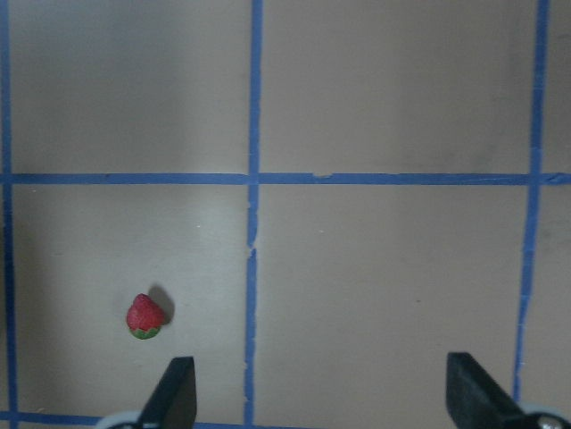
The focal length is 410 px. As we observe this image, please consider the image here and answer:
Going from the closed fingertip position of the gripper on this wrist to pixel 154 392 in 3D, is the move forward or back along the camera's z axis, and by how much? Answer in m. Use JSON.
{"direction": "back", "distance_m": 0.039}

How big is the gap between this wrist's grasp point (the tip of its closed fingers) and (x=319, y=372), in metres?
0.24

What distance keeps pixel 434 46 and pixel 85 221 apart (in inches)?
13.78

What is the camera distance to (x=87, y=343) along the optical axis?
39.7 centimetres

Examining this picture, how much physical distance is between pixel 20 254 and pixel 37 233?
28mm

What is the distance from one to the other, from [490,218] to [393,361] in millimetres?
154

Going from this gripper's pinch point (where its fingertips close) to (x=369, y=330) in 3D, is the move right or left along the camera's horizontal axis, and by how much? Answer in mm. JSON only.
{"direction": "right", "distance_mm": 63}

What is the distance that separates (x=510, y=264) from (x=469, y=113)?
5.36 inches

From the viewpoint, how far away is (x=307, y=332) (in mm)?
380

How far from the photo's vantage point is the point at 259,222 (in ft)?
1.23

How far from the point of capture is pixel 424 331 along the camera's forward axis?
0.37 meters

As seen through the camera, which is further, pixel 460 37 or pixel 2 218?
pixel 2 218

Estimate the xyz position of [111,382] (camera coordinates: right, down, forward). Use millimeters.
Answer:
(-169, 160, 399)

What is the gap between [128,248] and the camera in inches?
15.21

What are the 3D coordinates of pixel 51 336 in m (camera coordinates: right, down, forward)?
(-0.228, 0.117, 0.399)

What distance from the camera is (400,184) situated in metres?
0.36

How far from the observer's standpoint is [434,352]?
373 millimetres

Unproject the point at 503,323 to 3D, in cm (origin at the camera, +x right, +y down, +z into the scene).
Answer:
(19.2, 9.5, 36.6)

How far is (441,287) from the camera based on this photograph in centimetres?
36.8

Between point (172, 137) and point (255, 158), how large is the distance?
7.8 cm

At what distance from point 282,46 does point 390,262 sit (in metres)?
0.21

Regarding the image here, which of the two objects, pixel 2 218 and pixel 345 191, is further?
pixel 2 218

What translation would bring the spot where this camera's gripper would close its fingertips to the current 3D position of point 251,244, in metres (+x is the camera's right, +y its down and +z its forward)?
(-0.045, -0.032, 0.216)

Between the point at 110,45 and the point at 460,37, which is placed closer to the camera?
the point at 460,37

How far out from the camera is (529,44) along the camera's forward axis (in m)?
0.34
